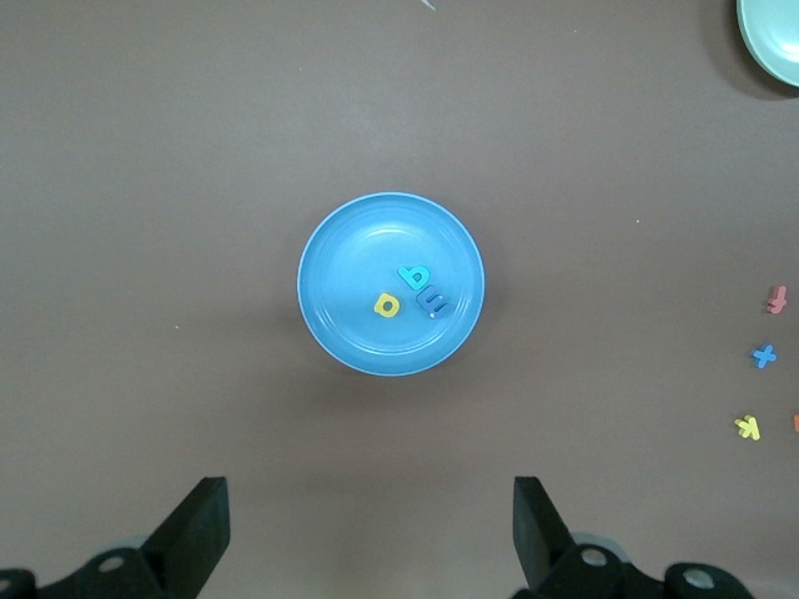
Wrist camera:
- Suppose you stand behind the camera facing the same way. Which shoulder, left or right, is the pale green plate seen at x=774, y=38 farther from?
A) right B) left
- B
- To centre the pale green plate seen at x=774, y=38 in view, should the wrist camera pan left or right?
A) right B) left
- A
